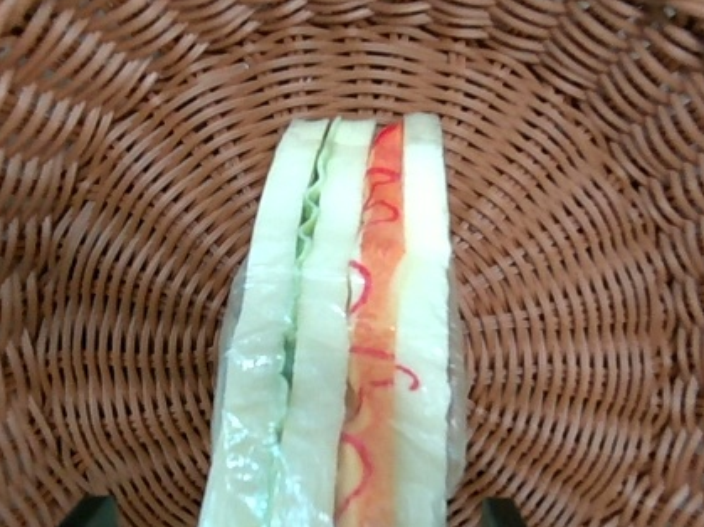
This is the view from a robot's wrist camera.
What is the depth value of point (177, 420), in centimetres?
22.5 cm
Next, the distance between point (177, 420) and point (234, 170). I need it in centimetres.
8.9 cm
Let me know the depth of point (598, 497). I need it in centimetres.
22.7 cm
Which is closer to where the photo was taken from, point (234, 170) or point (444, 490)?
point (444, 490)
From where this photo was taken, how far away is point (620, 93), in centimetres?
20.2 cm
How far does point (598, 497) sit from point (620, 93), in centimetres?
13.8 cm
